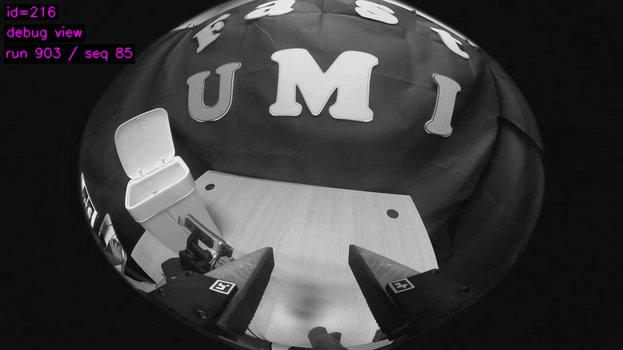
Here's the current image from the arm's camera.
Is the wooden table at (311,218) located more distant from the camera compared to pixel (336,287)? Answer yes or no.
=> yes
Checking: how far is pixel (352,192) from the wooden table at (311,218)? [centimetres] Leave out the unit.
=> 24.4
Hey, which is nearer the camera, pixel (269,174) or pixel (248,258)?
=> pixel (248,258)
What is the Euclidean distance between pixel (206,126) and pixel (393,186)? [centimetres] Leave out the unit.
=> 89.7
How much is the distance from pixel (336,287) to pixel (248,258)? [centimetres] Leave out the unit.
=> 32.7
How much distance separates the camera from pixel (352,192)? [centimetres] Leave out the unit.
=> 66.8
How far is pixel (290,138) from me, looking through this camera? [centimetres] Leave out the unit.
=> 55.3
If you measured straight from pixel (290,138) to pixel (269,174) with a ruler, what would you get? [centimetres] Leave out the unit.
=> 22.3
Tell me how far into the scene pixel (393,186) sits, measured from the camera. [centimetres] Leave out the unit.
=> 63.0
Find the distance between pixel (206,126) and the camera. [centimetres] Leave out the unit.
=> 54.3
